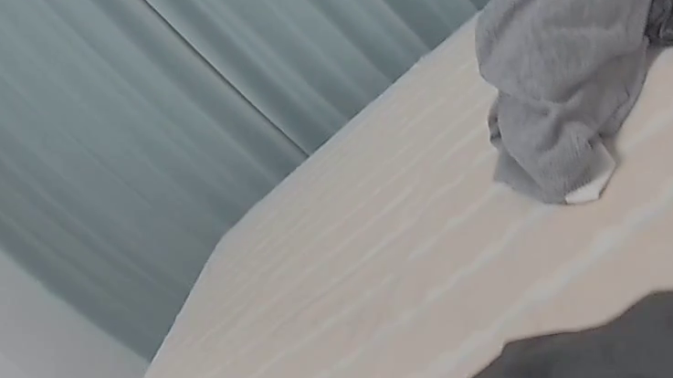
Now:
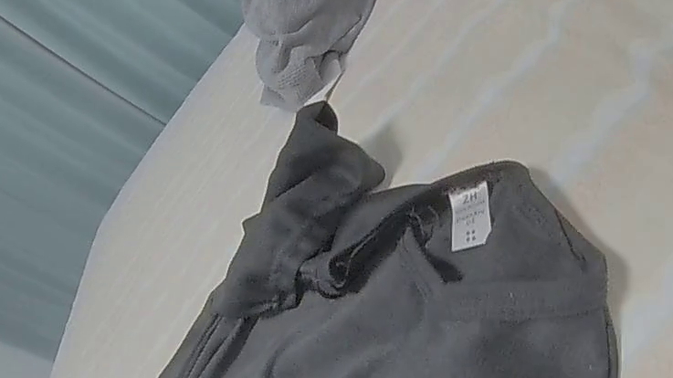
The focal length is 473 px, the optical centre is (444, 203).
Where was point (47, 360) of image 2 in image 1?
[141, 358]
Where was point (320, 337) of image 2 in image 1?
out of view
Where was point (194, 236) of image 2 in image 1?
[368, 319]
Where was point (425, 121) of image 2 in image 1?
out of view
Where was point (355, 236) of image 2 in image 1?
out of view
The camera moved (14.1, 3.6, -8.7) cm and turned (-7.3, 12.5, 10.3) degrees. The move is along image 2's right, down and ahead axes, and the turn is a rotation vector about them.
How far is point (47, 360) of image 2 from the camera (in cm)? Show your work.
In image 1: (141, 358)
Lens distortion: too large to triangulate
Estimated depth ≈ 202.1 cm
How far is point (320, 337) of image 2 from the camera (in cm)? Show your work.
In image 1: out of view, so can't triangulate
Estimated depth ≈ 24.7 cm
